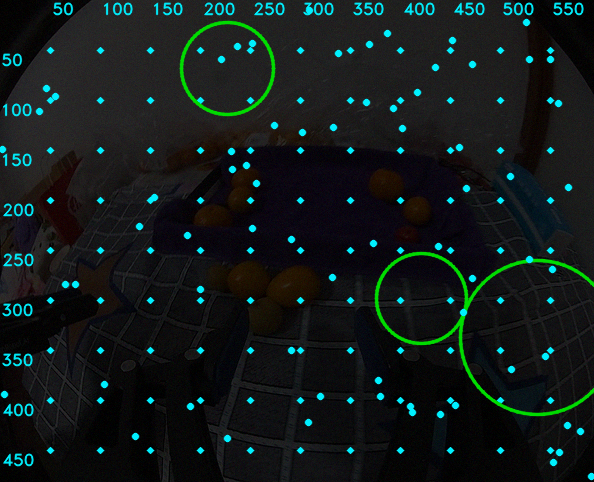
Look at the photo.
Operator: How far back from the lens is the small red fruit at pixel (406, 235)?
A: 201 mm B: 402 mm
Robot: A
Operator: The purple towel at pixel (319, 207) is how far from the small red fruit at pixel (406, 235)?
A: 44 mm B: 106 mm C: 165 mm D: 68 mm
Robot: B
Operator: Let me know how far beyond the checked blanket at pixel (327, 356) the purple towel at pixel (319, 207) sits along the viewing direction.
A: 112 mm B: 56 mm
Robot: A
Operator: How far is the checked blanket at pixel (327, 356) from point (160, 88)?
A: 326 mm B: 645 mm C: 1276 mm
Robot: B
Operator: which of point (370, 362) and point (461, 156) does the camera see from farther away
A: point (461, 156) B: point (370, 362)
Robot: A
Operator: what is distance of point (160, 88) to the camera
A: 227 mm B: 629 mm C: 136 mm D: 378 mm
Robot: D
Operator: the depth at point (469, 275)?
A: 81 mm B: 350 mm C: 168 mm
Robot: C
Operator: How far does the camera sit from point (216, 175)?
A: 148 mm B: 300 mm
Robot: B
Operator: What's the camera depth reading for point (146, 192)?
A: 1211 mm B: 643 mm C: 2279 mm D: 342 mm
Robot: D
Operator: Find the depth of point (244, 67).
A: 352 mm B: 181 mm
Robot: A
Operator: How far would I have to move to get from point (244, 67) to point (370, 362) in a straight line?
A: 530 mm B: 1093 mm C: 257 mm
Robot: A
